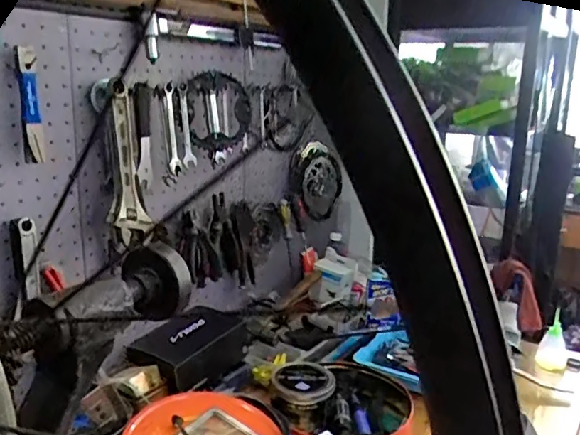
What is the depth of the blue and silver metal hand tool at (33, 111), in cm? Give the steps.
Opposite edges: (24, 46), (36, 163)
Actual size across the line of sight ≈ 17.7 cm
Apparent size = √((36 − 24)² + (163 − 46)²) = 118 px
Focal length ≈ 550 px
Distance = focal length × actual size ÷ apparent size = 550 × 17.7 ÷ 118 = 82.5 cm
